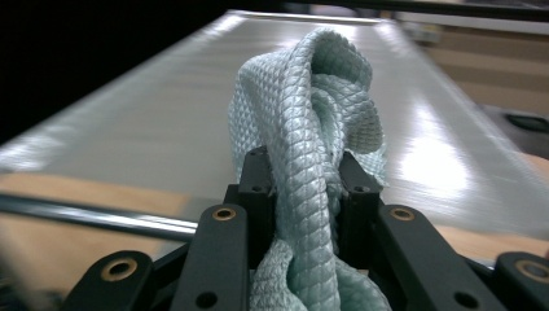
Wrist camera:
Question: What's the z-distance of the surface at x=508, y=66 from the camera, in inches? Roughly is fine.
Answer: 52 in

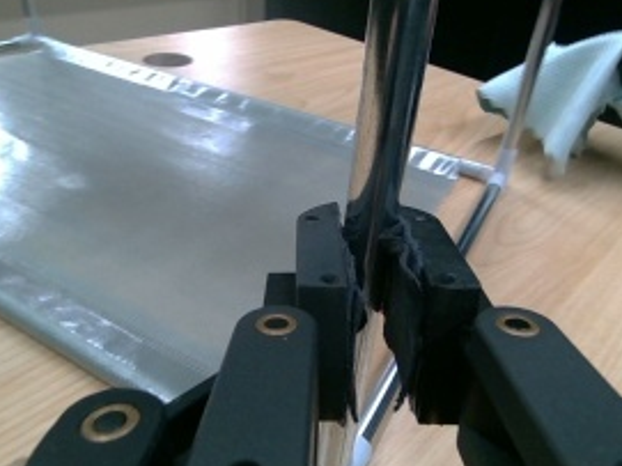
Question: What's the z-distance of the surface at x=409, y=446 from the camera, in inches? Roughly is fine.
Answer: 7 in

